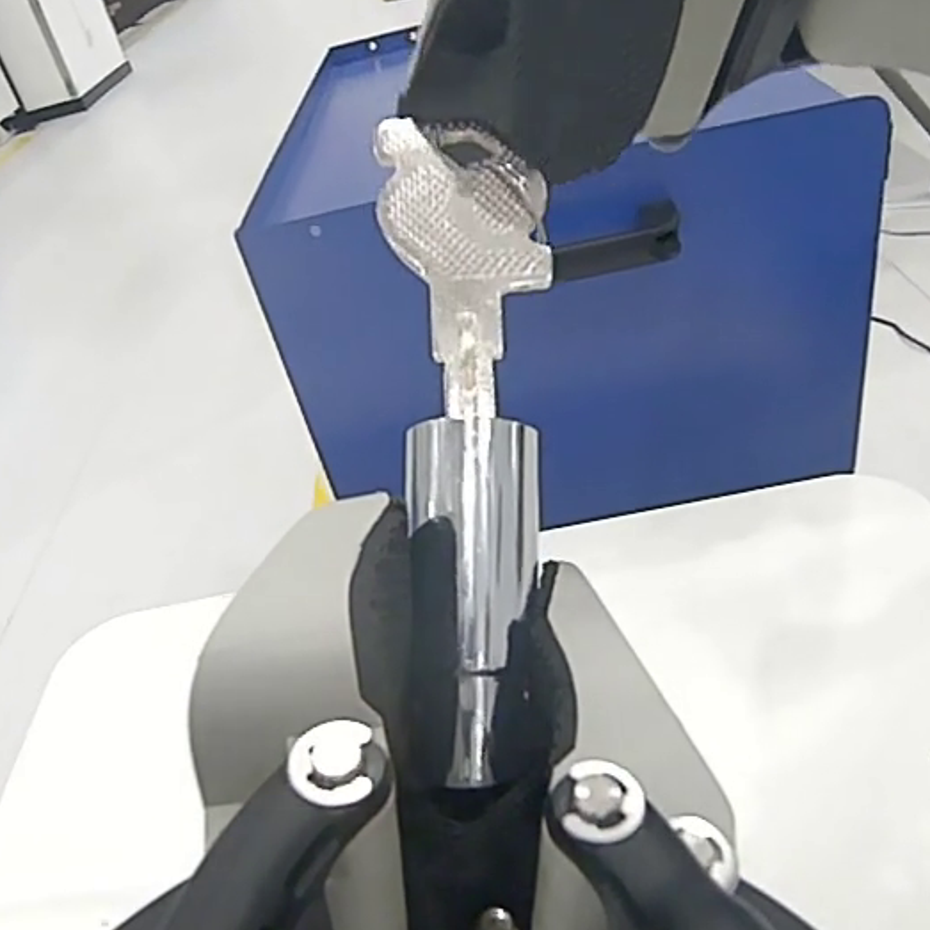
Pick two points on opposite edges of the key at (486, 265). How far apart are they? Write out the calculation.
True size ≈ 2.1 cm
Endpoints: (416, 272), (551, 260)
Apparent size = √((551 − 416)² + (272 − 260)²) = 136 px
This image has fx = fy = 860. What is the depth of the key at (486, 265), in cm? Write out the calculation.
Depth = focal length × true size ÷ apparent size = 860 × 2.1 ÷ 136 = 13.3 cm
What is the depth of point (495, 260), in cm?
13.3
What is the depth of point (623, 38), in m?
0.121
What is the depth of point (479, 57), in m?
0.120
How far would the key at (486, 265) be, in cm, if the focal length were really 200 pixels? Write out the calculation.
Depth = focal length × true size ÷ apparent size = 200 × 2.1 ÷ 136 = 3.1 cm
